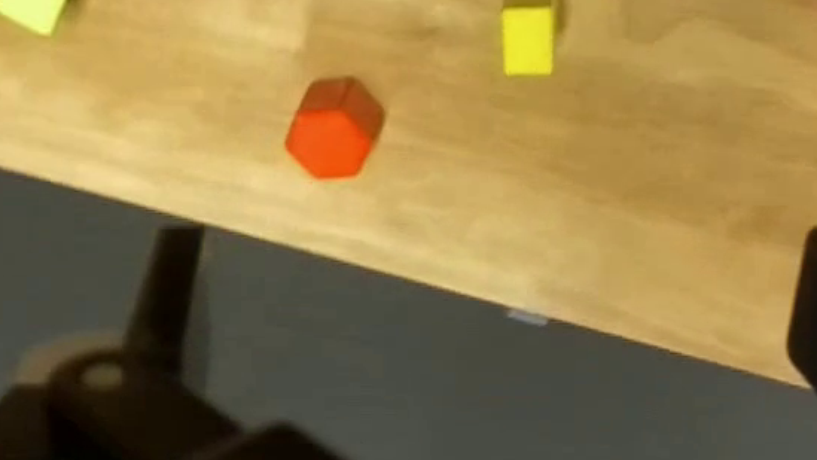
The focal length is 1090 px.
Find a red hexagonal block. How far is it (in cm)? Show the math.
Position in the image: (343, 115)
Endpoints: (311, 175), (358, 82)
Apparent size = sqrt((358 - 311)^2 + (175 - 82)^2) = 104 px
Actual size ≈ 4.5 cm
Depth = focal length * actual size / apparent size = 1090 * 4.5 / 104 = 47.2 cm
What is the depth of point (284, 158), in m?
0.512
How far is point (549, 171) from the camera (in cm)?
48.5
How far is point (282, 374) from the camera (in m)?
0.975
